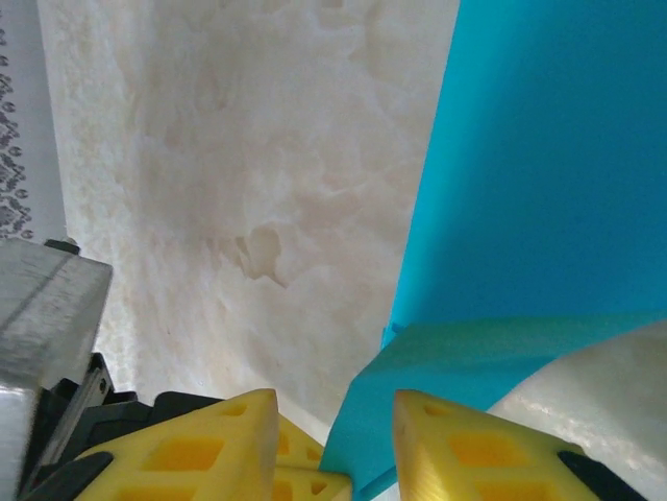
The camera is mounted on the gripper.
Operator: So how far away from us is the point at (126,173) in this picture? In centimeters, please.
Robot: 34 centimeters
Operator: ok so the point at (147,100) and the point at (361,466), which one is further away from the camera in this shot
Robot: The point at (147,100)
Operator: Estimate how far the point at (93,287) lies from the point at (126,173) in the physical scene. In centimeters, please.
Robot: 28 centimeters
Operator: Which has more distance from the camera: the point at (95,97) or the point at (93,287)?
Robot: The point at (95,97)
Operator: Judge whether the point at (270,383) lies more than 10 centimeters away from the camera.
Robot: Yes
